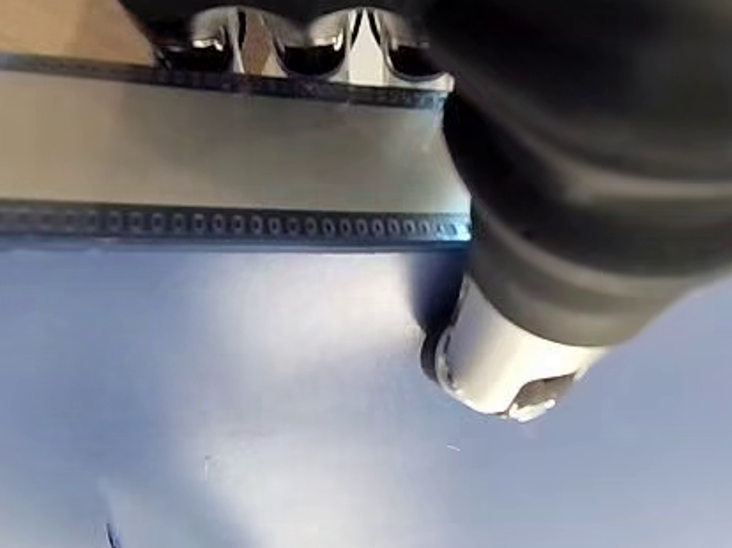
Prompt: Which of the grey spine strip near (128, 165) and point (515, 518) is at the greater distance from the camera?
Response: Looks like point (515, 518).

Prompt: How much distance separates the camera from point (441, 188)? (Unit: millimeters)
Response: Looks like 92 millimeters.

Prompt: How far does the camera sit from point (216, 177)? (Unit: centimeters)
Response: Looks like 9 centimeters.

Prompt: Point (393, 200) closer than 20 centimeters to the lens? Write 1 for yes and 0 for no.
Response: 1

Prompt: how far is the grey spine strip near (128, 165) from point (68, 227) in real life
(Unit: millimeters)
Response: Just about 13 millimeters.

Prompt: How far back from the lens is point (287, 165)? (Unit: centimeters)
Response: Estimated at 9 centimeters.

